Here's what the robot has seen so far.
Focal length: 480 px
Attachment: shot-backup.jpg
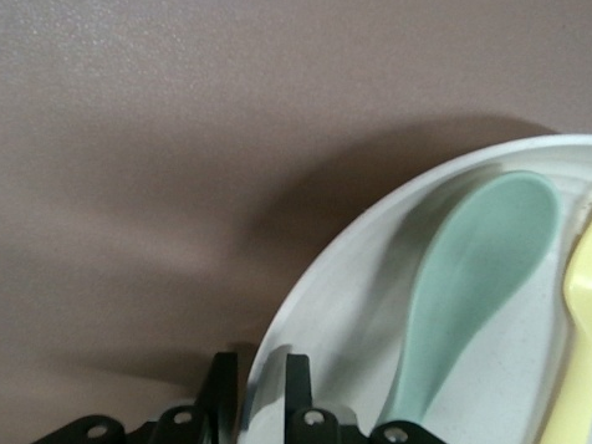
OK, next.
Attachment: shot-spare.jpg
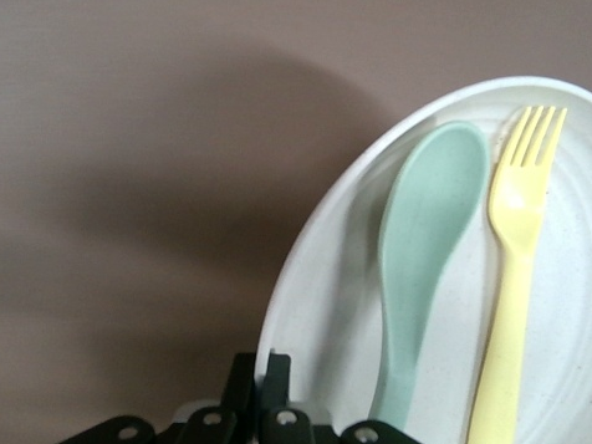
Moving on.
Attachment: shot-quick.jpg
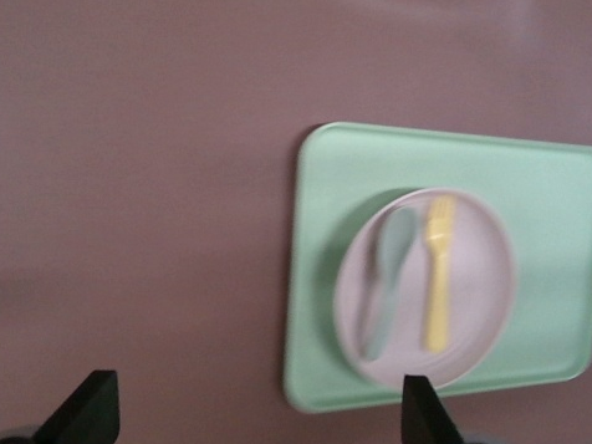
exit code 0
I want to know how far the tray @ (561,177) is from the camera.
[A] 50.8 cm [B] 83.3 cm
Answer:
A
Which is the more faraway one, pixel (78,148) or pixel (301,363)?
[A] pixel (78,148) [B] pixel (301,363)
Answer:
B
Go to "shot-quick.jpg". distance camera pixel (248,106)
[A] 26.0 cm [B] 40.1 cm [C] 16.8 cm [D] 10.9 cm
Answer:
B
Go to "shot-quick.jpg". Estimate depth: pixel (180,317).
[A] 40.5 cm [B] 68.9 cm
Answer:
A
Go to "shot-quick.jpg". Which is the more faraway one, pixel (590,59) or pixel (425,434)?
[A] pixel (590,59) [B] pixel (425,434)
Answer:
A
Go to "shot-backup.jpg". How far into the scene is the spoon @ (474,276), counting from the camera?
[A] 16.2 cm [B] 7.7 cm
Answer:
A
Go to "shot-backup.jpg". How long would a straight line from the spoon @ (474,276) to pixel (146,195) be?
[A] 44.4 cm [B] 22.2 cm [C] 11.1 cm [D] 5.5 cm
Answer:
C
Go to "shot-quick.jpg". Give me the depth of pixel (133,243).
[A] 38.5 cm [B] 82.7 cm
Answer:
A
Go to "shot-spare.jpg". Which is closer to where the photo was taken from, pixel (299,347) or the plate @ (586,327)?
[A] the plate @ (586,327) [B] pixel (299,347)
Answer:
B
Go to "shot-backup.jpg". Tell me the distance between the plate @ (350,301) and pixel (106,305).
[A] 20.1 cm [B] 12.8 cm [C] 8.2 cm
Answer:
C
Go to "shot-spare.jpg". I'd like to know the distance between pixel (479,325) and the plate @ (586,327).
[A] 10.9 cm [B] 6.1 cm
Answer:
B
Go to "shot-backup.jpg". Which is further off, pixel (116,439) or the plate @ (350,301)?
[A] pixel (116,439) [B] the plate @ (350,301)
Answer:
B
